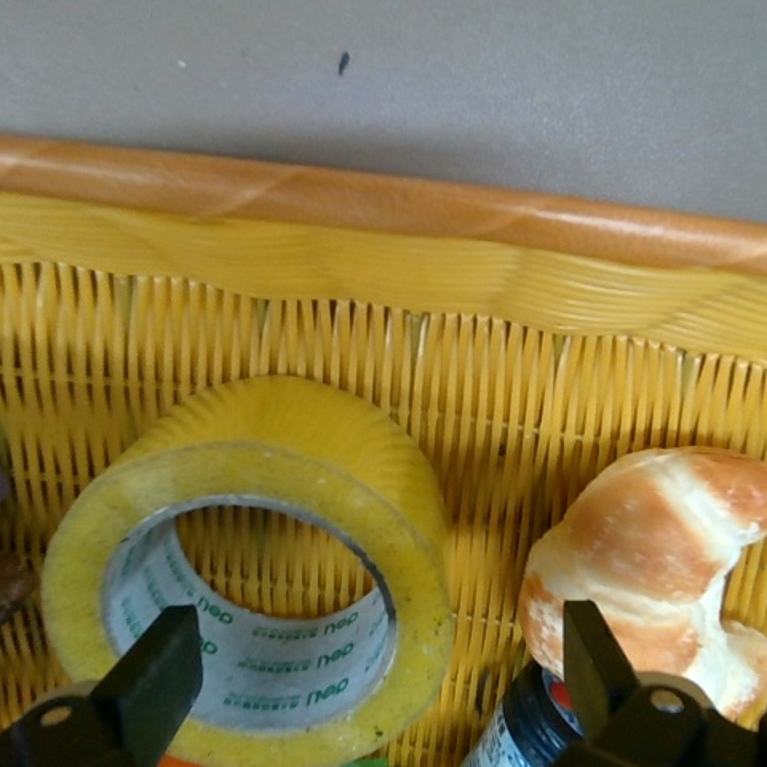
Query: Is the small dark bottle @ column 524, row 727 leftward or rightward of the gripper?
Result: right
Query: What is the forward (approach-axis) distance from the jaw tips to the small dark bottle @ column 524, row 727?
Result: 3.4 cm
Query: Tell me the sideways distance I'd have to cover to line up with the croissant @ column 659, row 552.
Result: 7.6 cm to the right
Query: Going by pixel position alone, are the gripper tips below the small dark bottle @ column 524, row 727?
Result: no
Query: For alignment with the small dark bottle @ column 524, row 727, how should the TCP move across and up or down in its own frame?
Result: 4.5 cm to the right and 5.8 cm down
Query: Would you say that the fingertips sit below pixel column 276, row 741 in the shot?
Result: no
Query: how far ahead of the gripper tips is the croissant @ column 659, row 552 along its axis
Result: 0.8 cm
